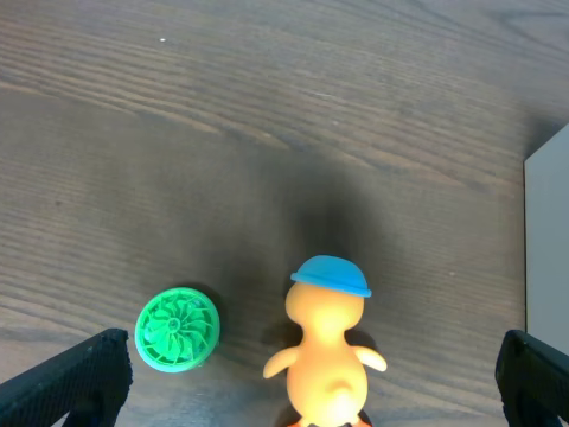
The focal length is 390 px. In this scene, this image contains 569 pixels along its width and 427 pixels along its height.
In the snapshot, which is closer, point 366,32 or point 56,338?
point 56,338

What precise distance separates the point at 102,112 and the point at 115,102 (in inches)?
0.55

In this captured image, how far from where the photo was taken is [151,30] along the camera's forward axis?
0.387 m

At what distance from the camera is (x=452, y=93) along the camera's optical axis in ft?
1.243

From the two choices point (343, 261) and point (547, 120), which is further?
point (547, 120)

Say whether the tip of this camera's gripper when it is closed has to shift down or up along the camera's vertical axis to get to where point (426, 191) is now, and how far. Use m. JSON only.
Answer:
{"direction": "up", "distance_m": 0.053}

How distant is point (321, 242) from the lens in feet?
0.995

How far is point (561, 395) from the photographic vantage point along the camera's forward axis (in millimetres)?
71

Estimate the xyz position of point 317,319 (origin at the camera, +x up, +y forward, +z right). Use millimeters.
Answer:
(-66, 240, 21)

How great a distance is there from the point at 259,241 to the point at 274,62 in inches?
7.41

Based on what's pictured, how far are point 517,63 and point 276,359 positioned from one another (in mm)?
400

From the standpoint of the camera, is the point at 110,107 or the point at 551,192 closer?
the point at 551,192

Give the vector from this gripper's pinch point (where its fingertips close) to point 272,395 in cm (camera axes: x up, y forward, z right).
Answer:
(-8.7, 16.1, -1.3)

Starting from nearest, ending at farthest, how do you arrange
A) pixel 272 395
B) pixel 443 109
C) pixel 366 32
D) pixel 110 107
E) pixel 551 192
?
pixel 272 395
pixel 551 192
pixel 110 107
pixel 443 109
pixel 366 32

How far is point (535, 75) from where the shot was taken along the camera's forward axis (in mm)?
399

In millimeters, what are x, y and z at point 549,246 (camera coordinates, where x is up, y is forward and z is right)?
(-25, 280, 203)

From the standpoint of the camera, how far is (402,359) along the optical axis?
0.885 ft

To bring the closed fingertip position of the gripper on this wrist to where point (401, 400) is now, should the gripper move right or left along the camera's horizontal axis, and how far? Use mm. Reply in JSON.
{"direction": "right", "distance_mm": 76}

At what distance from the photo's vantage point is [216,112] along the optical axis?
34.9cm

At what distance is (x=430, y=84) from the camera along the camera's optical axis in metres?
0.381

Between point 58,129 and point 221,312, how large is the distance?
20.8 cm

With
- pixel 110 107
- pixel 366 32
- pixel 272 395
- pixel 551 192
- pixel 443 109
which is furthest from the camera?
pixel 366 32

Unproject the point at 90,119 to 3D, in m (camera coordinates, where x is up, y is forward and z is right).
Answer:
(0.080, 0.337, -0.164)

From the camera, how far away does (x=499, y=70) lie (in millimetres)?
397

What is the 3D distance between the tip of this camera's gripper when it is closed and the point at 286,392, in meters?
0.184

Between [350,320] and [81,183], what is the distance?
0.760ft

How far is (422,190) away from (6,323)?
1.068 ft
